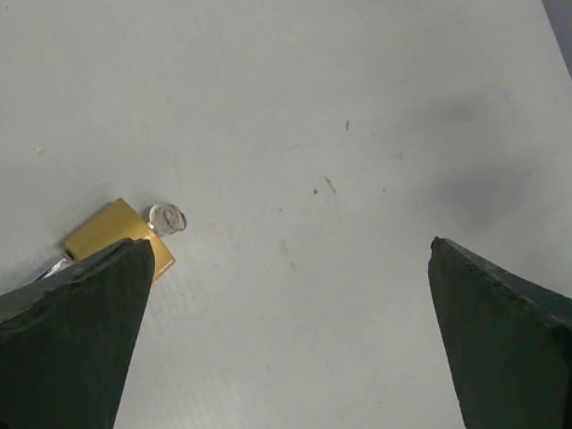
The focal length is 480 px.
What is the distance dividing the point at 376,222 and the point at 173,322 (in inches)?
7.20

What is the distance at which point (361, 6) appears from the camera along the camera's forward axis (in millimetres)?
425

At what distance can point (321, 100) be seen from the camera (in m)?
0.377

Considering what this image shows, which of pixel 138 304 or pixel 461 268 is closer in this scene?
pixel 461 268

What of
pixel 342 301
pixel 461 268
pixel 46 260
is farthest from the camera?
pixel 342 301

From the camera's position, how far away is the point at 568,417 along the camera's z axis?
0.075 meters

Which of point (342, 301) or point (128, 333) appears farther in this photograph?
point (342, 301)

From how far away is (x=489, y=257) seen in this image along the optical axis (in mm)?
464

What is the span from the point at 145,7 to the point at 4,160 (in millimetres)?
134

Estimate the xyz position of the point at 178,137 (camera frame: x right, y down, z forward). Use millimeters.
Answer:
(-68, -49, 303)

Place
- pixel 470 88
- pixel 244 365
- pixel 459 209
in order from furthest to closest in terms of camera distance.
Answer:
pixel 470 88, pixel 459 209, pixel 244 365

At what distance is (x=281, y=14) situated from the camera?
14.56 inches

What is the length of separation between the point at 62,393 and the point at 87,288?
22 millimetres

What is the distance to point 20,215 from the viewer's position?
24.5 cm

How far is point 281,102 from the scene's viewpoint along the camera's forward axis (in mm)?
354

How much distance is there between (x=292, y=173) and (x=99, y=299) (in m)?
0.245

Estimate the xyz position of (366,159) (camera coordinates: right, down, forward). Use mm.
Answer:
(66, -46, 394)

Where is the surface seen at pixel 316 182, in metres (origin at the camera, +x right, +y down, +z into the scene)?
(0.023, -0.025, 0.359)

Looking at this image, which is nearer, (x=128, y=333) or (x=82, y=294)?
(x=82, y=294)

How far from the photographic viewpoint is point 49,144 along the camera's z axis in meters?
0.259

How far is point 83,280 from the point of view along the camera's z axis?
10.6 cm

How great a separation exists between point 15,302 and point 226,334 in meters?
0.212

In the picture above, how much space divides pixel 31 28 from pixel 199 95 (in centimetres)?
10.4
